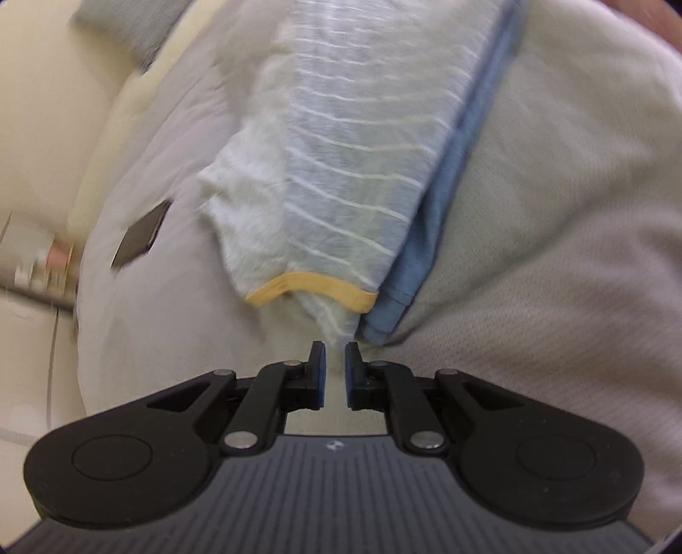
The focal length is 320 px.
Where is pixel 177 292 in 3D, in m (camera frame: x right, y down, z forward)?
(-0.157, 0.018, 0.287)

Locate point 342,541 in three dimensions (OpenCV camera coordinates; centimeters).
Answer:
(0.1, 4.2, 3.6)

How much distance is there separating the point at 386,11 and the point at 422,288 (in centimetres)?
23.3

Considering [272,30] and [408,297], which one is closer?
[408,297]

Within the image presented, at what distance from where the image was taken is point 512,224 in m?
0.127

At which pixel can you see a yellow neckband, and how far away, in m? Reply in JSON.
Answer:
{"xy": [311, 288], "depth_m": 0.190}

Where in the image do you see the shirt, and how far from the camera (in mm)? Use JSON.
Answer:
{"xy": [362, 141], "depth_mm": 183}

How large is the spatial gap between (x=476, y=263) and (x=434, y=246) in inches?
0.91

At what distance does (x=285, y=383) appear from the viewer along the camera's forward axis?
95mm

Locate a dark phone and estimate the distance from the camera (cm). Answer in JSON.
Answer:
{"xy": [141, 241], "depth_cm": 36.1}

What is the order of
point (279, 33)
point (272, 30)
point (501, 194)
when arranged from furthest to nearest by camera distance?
point (272, 30), point (279, 33), point (501, 194)

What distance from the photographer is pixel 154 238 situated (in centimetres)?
33.8

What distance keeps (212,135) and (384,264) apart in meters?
0.344

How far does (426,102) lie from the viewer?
150 millimetres

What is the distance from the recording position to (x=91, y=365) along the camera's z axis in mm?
451

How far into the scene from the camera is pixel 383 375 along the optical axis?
3.99 inches

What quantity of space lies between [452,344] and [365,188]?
3.87 inches

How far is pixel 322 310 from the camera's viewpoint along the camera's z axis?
0.181m

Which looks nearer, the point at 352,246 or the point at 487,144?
the point at 487,144

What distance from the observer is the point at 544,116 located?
119mm
